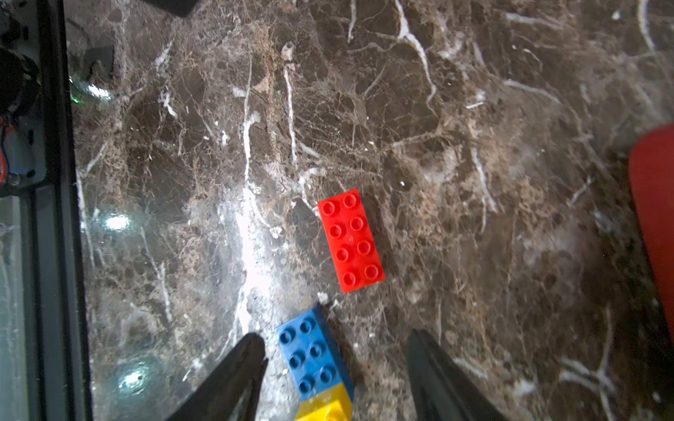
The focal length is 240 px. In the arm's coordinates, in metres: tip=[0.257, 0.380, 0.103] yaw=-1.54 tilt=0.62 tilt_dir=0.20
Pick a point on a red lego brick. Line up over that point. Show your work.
Red lego brick: at (354, 253)
Spot straight below the gripper: (350, 297)
Gap right in the picture ≈ 0.004 m
Gap up in the picture ≈ 0.032 m
Picture right, in the arm's axes = (cos(yaw), sin(yaw)) = (cos(-1.54), sin(-1.54)) = (0.031, -1.000)
Picture up, in the arm's axes = (-sin(yaw), cos(yaw)) = (1.000, 0.031)
Move = gap right × picture right + gap up × picture up = 0.004 × (0.031, -1.000) + 0.032 × (1.000, 0.031) = (0.032, -0.003) m
Target = tip + move = (0.257, 0.380) + (0.032, -0.003) = (0.289, 0.377) m
Length of the move = √(0.032² + (-0.003)²) = 0.032 m
Lined up to begin with (within 0.02 m)? 0.032 ≥ 0.02, so no
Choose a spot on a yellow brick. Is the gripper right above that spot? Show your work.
Yellow brick: at (328, 407)
Spot straight below the gripper: (350, 297)
Gap right in the picture ≈ -0.011 m
Gap up in the picture ≈ -0.052 m
Picture right, in the arm's axes = (cos(yaw), sin(yaw)) = (cos(-1.54), sin(-1.54)) = (0.031, -1.000)
Picture up, in the arm's axes = (-sin(yaw), cos(yaw)) = (1.000, 0.031)
Move = gap right × picture right + gap up × picture up = -0.011 × (0.031, -1.000) + (-0.052) × (1.000, 0.031) = (-0.052, 0.009) m
Target = tip + move = (0.257, 0.380) + (-0.052, 0.009) = (0.205, 0.389) m
Length of the move = √((-0.052)² + 0.009²) = 0.053 m
Lined up (within 0.02 m)? 0.053 ≥ 0.02, so no
